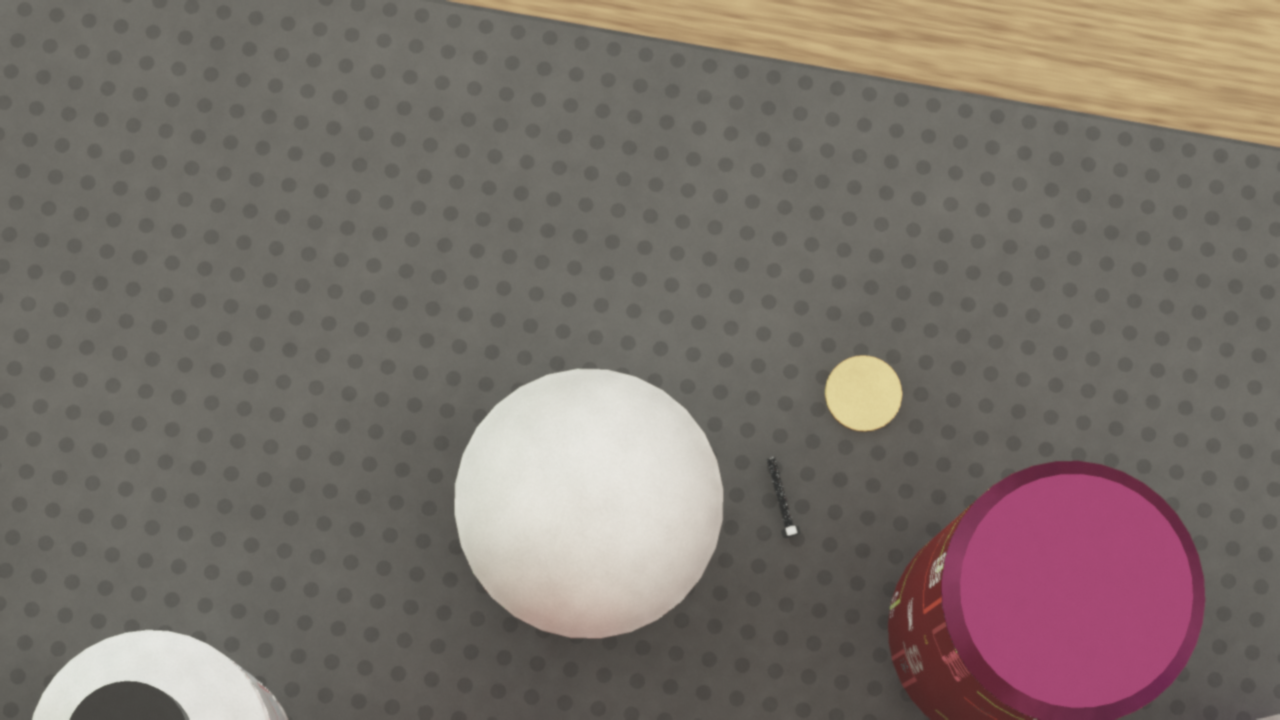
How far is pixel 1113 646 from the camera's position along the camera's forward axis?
0.726m

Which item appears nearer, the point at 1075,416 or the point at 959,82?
the point at 1075,416

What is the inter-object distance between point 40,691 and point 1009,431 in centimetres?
28.9

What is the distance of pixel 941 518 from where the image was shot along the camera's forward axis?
0.853m

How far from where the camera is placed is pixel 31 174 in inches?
33.94

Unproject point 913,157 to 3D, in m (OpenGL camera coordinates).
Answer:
(0.081, 0.060, -0.872)

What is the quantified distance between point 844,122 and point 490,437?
157mm

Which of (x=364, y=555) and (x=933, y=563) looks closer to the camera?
(x=933, y=563)

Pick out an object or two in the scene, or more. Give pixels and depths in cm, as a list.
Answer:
- bolt [782, 501]: 84.9 cm
- ball [588, 503]: 77.6 cm

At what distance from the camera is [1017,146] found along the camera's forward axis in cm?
87.4

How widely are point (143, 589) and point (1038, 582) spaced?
10.49 inches

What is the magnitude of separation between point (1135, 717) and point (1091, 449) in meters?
0.078

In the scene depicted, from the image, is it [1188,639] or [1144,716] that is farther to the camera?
[1144,716]

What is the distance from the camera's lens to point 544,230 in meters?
0.864

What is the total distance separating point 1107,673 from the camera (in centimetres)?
72.4

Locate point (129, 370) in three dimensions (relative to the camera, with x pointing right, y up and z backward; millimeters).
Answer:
(-148, -3, -853)

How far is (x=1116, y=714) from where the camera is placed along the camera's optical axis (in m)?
0.726

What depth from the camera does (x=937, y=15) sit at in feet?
6.008
